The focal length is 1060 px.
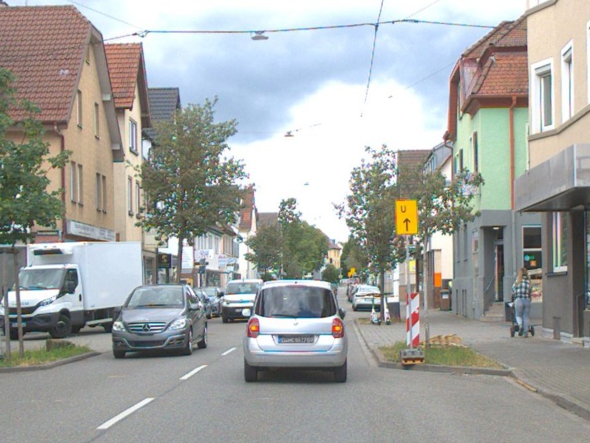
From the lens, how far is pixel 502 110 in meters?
40.1

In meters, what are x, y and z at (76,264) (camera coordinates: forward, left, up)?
(34.72, 7.13, -1.33)

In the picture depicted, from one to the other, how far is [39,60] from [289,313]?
29.5 metres

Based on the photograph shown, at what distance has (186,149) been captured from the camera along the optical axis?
44211 millimetres

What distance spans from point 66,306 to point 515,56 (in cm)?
1909

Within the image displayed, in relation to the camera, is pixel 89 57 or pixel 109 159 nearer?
pixel 89 57

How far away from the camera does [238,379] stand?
16.9 m

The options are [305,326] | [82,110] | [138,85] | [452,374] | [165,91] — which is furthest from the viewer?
[165,91]

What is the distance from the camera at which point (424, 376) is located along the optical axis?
17.6 metres

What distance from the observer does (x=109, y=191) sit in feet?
159

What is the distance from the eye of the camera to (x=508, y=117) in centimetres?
4006

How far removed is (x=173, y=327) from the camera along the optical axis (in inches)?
953

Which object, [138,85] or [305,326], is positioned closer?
[305,326]

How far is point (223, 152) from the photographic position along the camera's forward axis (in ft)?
147

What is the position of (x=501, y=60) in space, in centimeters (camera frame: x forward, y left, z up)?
(4059, -783, 579)

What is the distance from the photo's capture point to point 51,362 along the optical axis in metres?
21.1

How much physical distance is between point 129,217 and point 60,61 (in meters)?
12.3

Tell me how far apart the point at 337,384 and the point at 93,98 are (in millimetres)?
32241

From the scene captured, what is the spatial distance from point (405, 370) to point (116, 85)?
123 ft

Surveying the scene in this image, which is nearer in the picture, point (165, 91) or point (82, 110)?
point (82, 110)

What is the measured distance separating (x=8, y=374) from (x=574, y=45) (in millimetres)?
14075

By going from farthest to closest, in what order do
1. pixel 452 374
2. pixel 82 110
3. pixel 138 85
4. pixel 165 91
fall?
pixel 165 91 > pixel 138 85 > pixel 82 110 > pixel 452 374

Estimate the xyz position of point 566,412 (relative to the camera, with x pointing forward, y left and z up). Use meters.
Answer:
(12.96, -3.34, -2.23)
